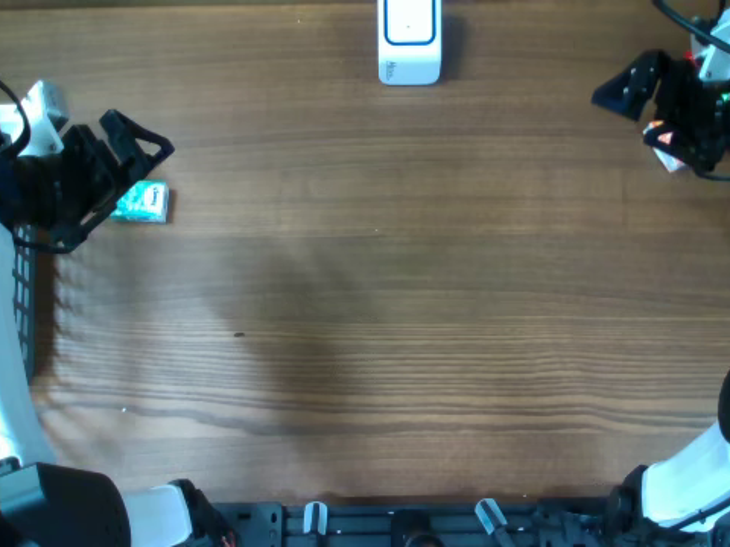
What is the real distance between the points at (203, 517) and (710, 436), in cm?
48.4
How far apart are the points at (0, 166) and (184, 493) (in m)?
0.363
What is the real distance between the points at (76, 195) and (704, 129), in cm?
57.5
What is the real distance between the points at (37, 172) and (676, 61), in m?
0.582
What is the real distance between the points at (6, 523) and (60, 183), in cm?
28.1
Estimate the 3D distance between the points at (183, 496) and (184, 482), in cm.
2.2
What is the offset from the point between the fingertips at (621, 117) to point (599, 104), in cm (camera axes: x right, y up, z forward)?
-3.7, 0.4, -4.5
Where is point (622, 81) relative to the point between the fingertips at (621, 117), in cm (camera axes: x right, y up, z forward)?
-1.9, 2.4, -5.8
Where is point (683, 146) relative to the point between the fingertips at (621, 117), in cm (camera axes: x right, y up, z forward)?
3.6, -4.5, -7.2
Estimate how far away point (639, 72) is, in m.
0.660
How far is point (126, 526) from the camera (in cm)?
48.2
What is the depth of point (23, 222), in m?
0.569
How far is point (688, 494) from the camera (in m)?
0.601
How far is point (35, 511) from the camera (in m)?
0.388
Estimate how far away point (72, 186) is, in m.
0.601
